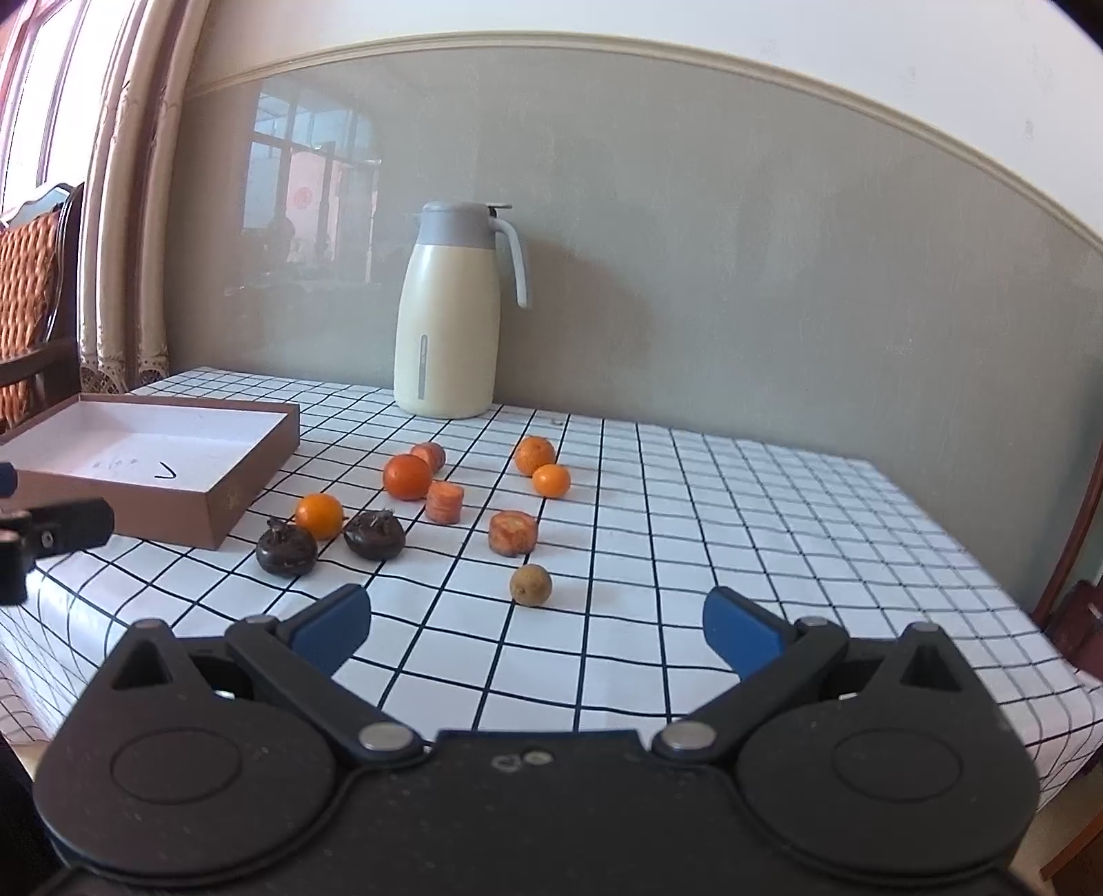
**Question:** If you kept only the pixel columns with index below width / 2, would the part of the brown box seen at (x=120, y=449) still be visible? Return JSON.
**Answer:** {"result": "yes"}

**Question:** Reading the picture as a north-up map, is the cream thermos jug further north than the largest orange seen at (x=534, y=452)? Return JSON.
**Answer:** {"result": "yes"}

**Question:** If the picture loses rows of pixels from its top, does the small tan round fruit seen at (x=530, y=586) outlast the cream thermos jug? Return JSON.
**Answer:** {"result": "yes"}

